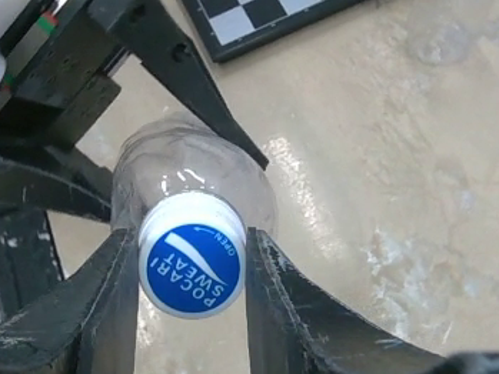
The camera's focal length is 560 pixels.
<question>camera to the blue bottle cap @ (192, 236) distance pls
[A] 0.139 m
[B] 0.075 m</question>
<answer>[A] 0.139 m</answer>
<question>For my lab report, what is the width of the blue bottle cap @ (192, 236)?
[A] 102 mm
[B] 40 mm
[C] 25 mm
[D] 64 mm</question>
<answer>[C] 25 mm</answer>
